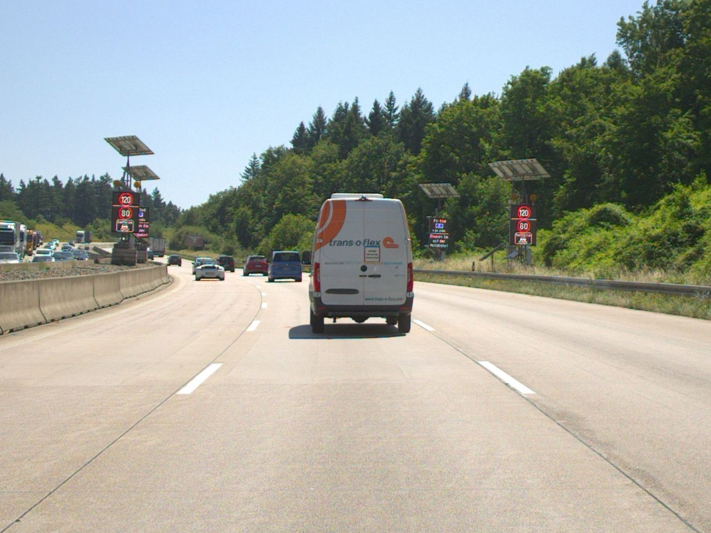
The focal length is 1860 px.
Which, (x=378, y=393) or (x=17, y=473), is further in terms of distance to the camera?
(x=378, y=393)

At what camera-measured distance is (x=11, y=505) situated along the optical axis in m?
11.4

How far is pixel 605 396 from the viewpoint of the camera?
65.0 ft

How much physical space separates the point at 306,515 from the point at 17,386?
11.7m

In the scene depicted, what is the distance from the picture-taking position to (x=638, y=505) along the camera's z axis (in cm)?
1131

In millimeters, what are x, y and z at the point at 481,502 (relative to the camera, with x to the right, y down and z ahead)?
(776, 1443, 11441)

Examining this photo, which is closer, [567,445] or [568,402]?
[567,445]

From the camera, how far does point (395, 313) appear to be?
112 feet

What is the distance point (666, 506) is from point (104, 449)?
518cm

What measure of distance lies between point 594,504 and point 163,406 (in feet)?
27.1

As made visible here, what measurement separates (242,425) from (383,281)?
17548 mm

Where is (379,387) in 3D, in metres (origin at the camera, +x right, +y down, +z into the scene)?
(0.28, 1.39, 21.50)

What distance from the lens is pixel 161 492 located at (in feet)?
40.0

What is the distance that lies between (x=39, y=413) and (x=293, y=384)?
14.6 ft

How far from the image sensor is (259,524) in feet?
34.5

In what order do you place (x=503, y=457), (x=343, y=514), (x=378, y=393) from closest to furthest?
(x=343, y=514), (x=503, y=457), (x=378, y=393)

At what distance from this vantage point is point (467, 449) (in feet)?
47.4

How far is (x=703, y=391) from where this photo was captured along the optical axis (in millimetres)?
20550

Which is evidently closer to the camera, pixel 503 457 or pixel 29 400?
pixel 503 457

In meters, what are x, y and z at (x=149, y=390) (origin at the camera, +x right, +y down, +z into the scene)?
(-2.29, 1.38, 20.75)

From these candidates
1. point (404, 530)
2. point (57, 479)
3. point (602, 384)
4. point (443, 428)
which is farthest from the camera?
point (602, 384)

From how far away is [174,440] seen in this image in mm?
15279

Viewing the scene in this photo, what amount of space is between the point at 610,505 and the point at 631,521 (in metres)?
0.73
